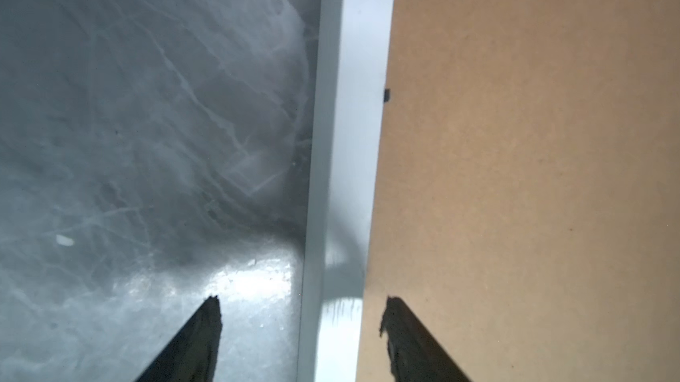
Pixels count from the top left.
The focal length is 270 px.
[INFO] left or right from the fingertips to the board seen at x=539, y=127: right
[INFO] fingers to the board seen at x=539, y=127 forward along the gripper's pointing direction: 7cm
